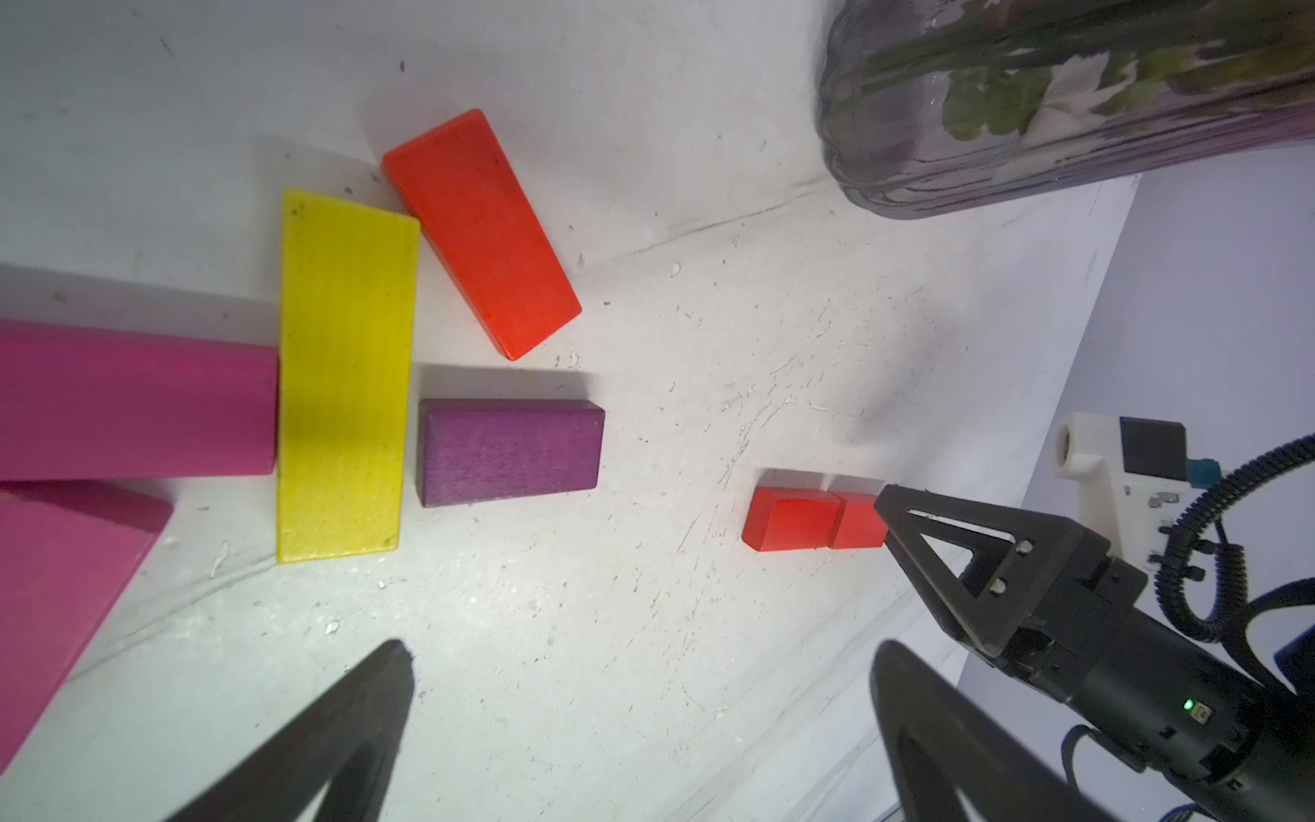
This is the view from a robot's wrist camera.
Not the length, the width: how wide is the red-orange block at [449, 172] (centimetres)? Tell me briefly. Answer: For the red-orange block at [449, 172], the width is 2.8 cm.
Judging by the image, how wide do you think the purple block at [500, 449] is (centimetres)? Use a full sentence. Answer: The estimated width of the purple block at [500, 449] is 3.0 cm.
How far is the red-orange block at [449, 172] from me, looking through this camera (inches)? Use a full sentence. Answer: The distance between the lens and the red-orange block at [449, 172] is 4.8 in.
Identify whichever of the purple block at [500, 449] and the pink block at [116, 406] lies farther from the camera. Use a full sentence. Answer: Comparing the purple block at [500, 449] with the pink block at [116, 406], the object at greater depth is the purple block.
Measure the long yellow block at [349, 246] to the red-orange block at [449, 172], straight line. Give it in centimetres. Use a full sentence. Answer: The Euclidean distance from the long yellow block at [349, 246] to the red-orange block at [449, 172] measures 3.1 cm.
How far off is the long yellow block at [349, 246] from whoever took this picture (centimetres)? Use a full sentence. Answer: The camera is separated from the long yellow block at [349, 246] by 11.3 cm.
